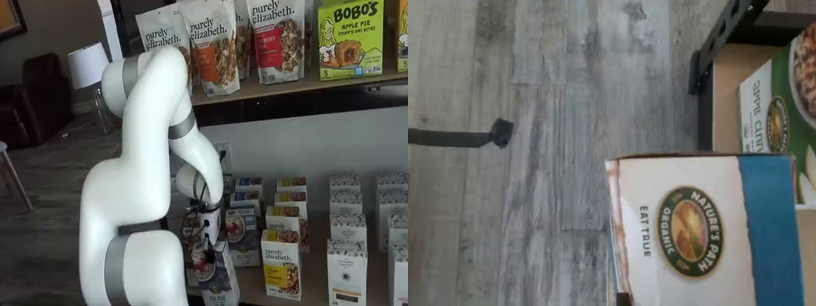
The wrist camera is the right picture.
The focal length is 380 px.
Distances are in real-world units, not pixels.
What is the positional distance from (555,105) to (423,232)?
8.41 inches

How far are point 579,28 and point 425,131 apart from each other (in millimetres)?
229

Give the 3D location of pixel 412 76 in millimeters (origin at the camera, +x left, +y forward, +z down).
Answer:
(255, 480, -104)

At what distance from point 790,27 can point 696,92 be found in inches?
5.44

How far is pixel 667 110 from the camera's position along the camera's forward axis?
1.574ft

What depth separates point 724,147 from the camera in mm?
393

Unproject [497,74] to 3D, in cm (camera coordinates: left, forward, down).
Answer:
(15.0, 48.2, -10.7)

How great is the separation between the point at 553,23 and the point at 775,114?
0.310m

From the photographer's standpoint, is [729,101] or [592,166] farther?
[592,166]

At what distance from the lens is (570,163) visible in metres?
0.465

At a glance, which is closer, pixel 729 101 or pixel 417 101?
pixel 729 101

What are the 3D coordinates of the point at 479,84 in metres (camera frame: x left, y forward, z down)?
(0.172, 0.480, -0.094)

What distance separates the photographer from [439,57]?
1.591 ft

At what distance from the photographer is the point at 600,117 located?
18.73 inches

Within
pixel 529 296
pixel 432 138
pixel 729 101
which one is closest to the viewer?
pixel 729 101

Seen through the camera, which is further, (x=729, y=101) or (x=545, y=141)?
(x=545, y=141)

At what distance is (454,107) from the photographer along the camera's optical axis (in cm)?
47.5

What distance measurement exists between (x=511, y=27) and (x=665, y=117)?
0.227 m

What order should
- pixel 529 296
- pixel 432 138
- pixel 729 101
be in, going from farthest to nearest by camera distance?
pixel 432 138
pixel 529 296
pixel 729 101

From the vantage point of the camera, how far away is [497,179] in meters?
0.461

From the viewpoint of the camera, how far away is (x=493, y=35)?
19.30 inches

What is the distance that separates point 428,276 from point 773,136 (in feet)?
1.302

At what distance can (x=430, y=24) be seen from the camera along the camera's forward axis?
0.491 m
